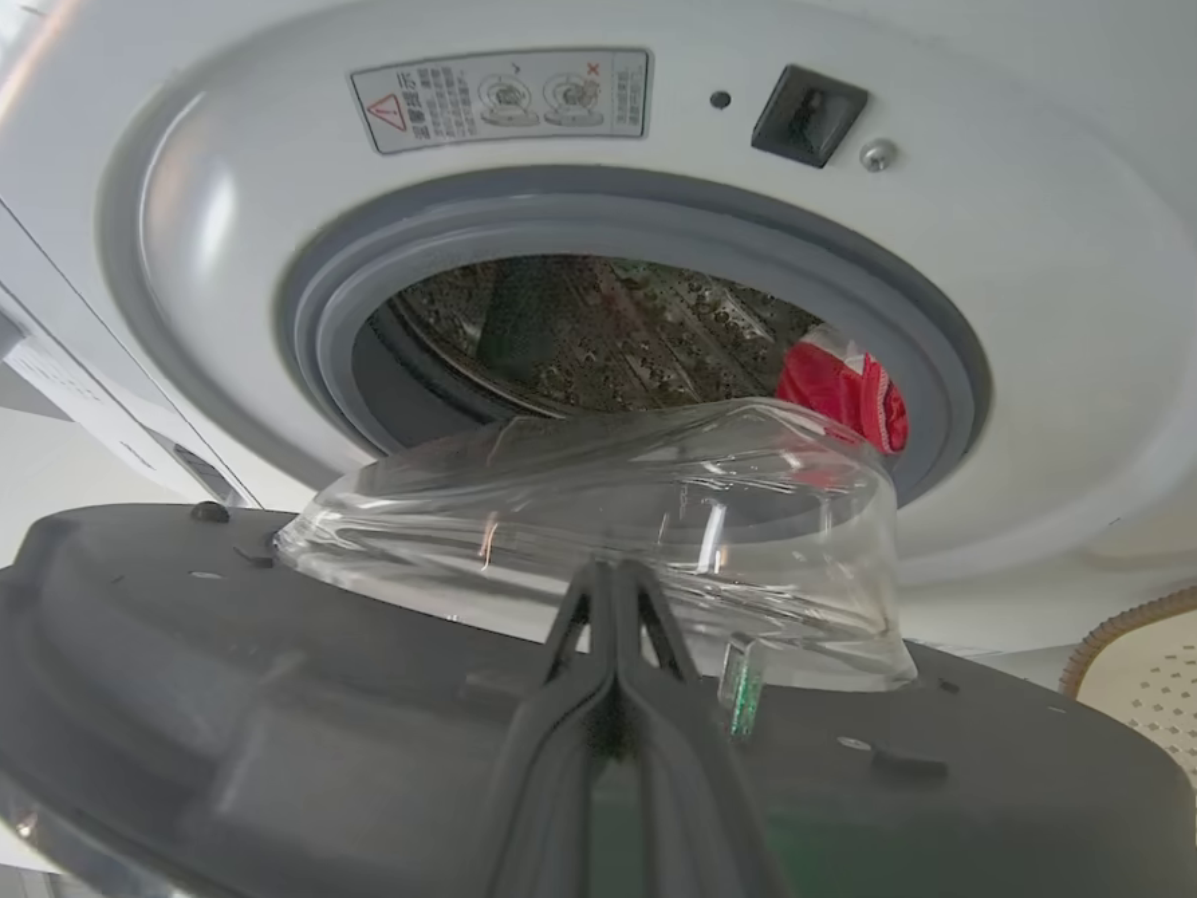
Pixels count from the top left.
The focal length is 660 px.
The warning sticker near <526, 91> is roughly 0.02m across.
The camera sees the warning sticker near <526, 91> at a depth of 0.17m.
